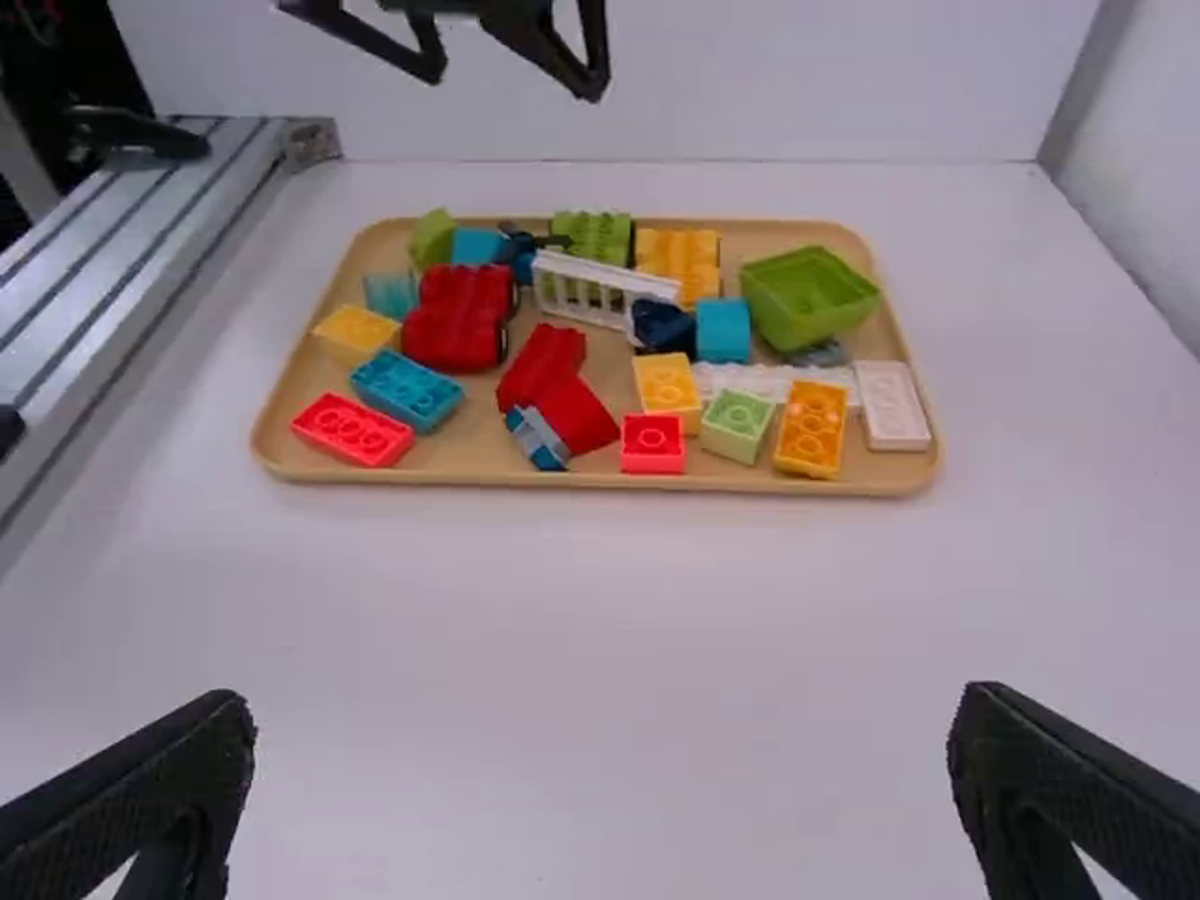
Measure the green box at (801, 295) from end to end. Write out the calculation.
Actual size ≈ 7.3 cm
Opposite edges: (753, 314), (860, 274)
Apparent size = sqrt((860 - 753)^2 + (314 - 274)^2) = 114 px
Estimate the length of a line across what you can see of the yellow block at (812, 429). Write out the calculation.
Actual size ≈ 3.2 cm
Opposite edges: (781, 425), (842, 434)
Apparent size = sqrt((842 - 781)^2 + (434 - 425)^2) = 62 px
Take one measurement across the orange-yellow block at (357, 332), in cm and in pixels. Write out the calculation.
Actual size ≈ 4.4 cm
Opposite edges: (323, 348), (388, 319)
Apparent size = sqrt((388 - 323)^2 + (348 - 319)^2) = 71 px
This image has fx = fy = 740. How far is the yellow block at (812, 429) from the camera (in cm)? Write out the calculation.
Depth = focal length * actual size / apparent size = 740 * 3.2 / 62 = 38.2 cm
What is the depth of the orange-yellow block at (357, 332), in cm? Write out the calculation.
Depth = focal length * actual size / apparent size = 740 * 4.4 / 71 = 45.9 cm
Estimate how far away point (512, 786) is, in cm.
28.9
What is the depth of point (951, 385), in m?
0.450
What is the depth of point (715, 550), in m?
0.366
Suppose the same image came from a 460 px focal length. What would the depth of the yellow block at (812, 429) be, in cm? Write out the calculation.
Depth = focal length * actual size / apparent size = 460 * 3.2 / 62 = 23.7 cm
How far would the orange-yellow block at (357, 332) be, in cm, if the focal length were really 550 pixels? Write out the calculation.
Depth = focal length * actual size / apparent size = 550 * 4.4 / 71 = 34.1 cm
